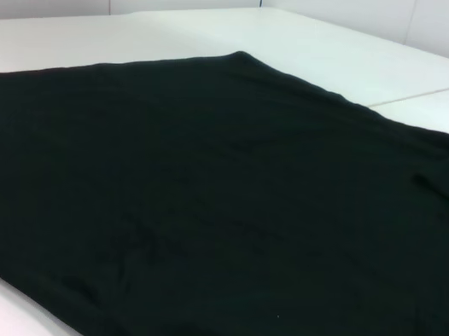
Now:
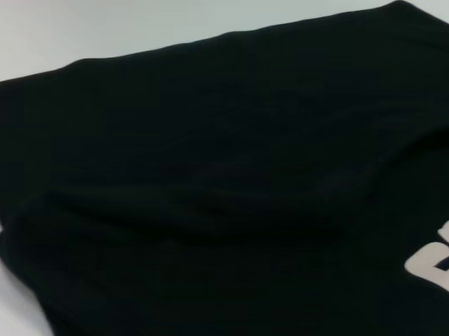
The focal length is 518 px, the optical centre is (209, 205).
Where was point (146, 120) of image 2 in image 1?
[92, 141]
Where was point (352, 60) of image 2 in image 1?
[259, 106]
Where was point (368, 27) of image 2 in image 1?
[272, 84]
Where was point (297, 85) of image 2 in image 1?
[214, 122]
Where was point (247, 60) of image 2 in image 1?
[175, 103]
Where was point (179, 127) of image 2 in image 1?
[119, 146]
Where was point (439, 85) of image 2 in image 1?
[323, 126]
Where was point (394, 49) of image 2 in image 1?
[292, 100]
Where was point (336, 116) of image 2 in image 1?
[244, 143]
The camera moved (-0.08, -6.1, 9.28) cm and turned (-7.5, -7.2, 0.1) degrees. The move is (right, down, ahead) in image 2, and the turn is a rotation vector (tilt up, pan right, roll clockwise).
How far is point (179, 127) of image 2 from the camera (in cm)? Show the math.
Same point in image 1: (119, 146)
Lens distortion: small
Corrected for the turn = (119, 146) rotated by (7.5, 7.2, -0.1) degrees = (184, 77)
Disparity in y = 77 - 127 = -50 px
Pixels from centre = 77 - 205 = -128 px
Depth = (focal length × move down - pixels from centre × move ahead) / disparity = (518 × (-6.1) - (-128) × 9.28) / (-50) = (-3159.8 - (-1187.84)) / (-50) = -1971.96 / (-50) = 39.4 cm
